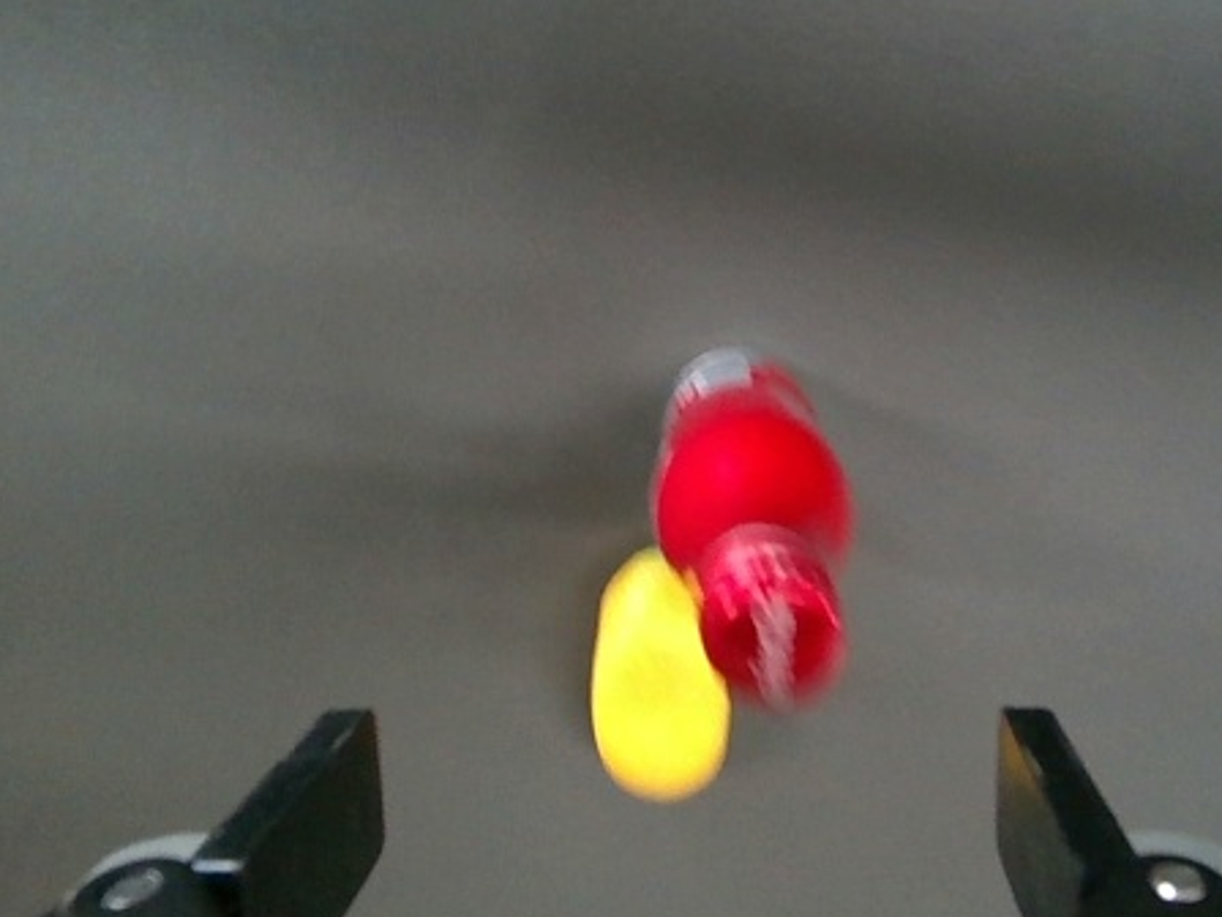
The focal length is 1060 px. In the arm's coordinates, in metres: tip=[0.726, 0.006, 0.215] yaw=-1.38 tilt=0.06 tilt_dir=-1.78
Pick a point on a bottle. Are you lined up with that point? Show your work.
Bottle: at (748, 487)
Going straight down, the gripper lands at: (681, 545)
Offset right in the picture ≈ 0.016 m
Offset up in the picture ≈ 0.013 m
Picture right, in the arm's axes = (cos(yaw), sin(yaw)) = (cos(-1.38), sin(-1.38)) = (0.190, -0.982)
Picture up, in the arm's axes = (-sin(yaw), cos(yaw)) = (0.982, 0.190)
Move = offset right × picture right + offset up × picture up = 0.016 × (0.190, -0.982) + 0.013 × (0.982, 0.190) = (0.016, -0.013) m
Target = tip + move = (0.726, 0.006) + (0.016, -0.013) = (0.742, -0.007) m
Length of the move = √(0.016² + (-0.013)²) = 0.021 m
Lined up (within 0.02 m)? 0.021 ≥ 0.02, so no
